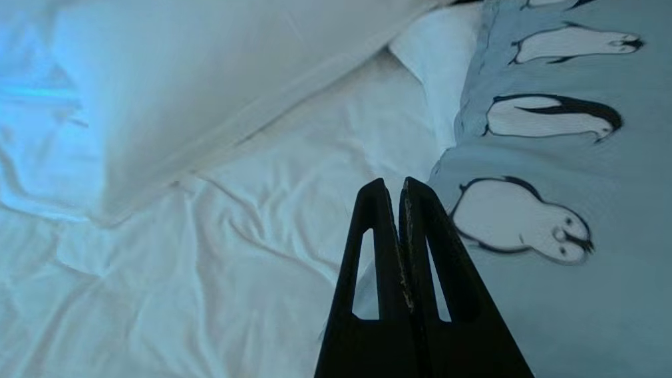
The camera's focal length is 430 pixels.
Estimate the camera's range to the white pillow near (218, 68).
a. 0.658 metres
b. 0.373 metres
a.
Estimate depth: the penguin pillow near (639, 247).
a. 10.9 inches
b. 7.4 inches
a.
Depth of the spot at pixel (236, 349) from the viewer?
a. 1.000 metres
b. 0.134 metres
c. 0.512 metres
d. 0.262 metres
c.
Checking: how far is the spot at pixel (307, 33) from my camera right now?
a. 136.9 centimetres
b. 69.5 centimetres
b.
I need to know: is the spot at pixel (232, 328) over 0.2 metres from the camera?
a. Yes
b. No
a.
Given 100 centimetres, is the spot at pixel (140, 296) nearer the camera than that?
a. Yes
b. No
a.
